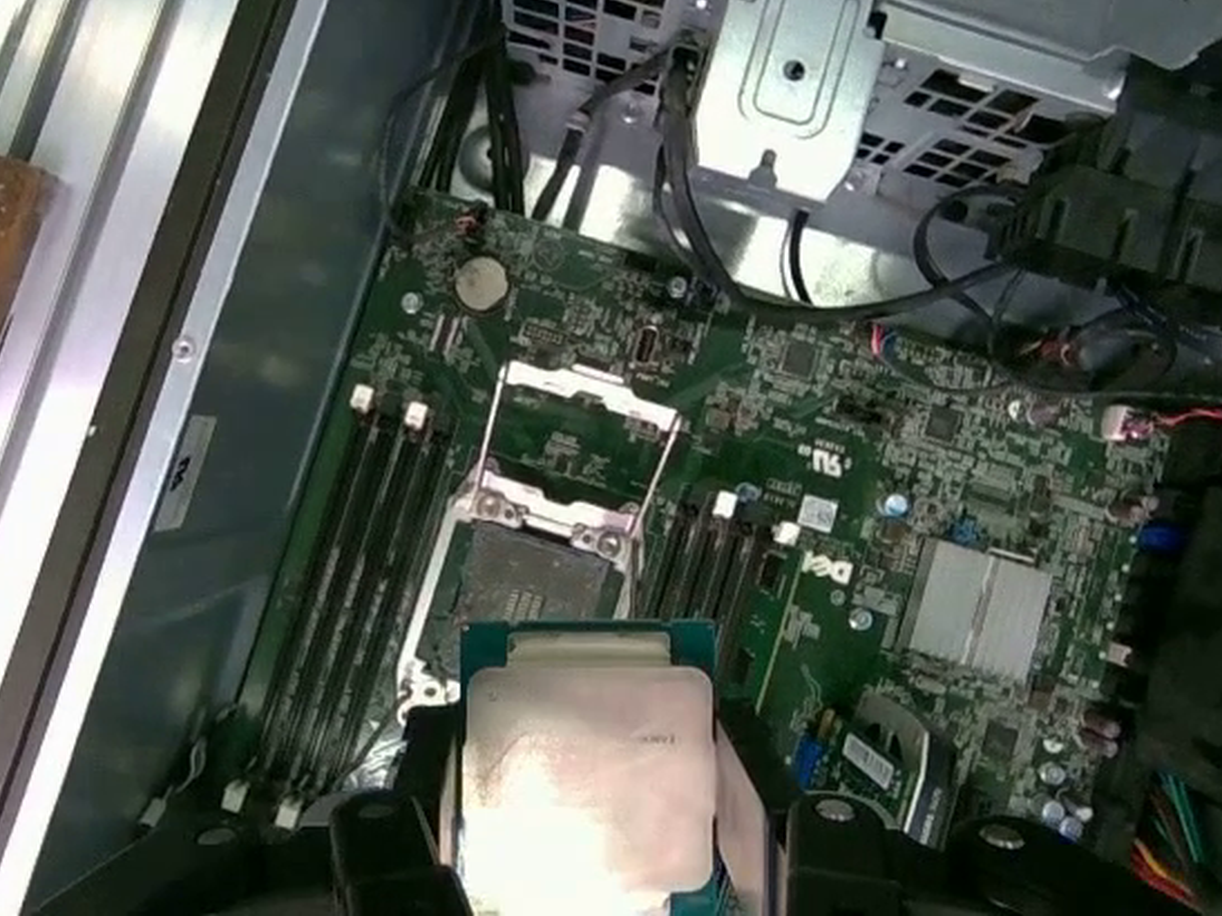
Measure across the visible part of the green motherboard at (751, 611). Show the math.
Real size: about 30.0 cm
Edge pixels: (310, 477), (1090, 714)
Apparent size = sqrt((1090 - 310)^2 + (714 - 477)^2) = 815 px
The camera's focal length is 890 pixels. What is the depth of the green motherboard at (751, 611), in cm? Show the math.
Depth = focal length * real size / apparent size = 890 * 30.0 / 815 = 32.8 cm
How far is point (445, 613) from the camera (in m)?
0.33
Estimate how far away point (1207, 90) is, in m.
0.26
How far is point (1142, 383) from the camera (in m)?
0.33
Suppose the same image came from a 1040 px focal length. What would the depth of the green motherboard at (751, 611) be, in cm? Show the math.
Depth = focal length * real size / apparent size = 1040 * 30.0 / 815 = 38.3 cm
